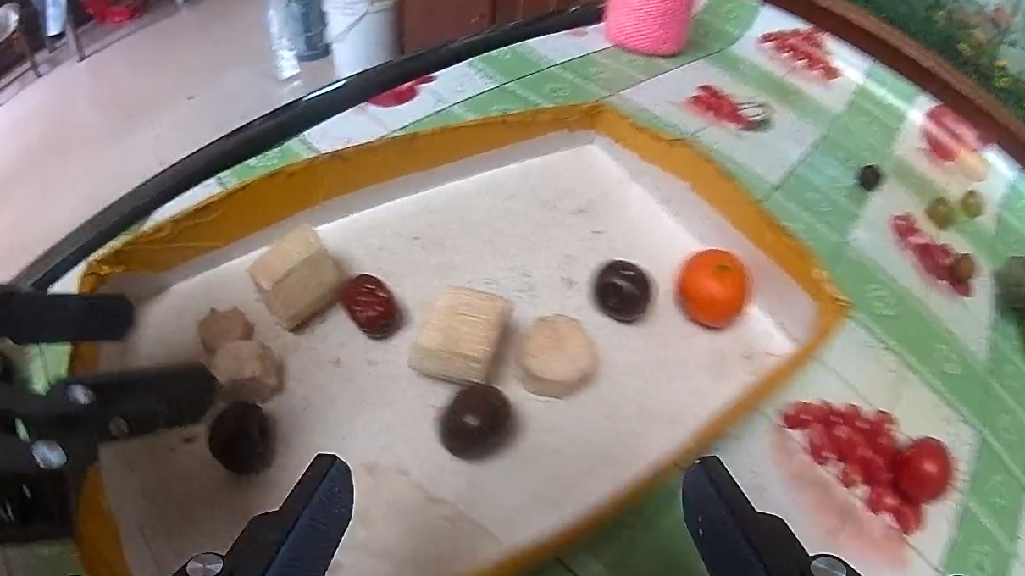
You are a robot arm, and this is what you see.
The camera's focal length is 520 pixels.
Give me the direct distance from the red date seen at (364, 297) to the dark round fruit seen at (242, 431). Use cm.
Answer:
7.3 cm
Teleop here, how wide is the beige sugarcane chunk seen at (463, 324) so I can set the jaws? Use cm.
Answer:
2.8 cm
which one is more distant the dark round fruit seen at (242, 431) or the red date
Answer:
the red date
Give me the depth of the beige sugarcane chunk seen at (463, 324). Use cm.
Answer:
18.4 cm
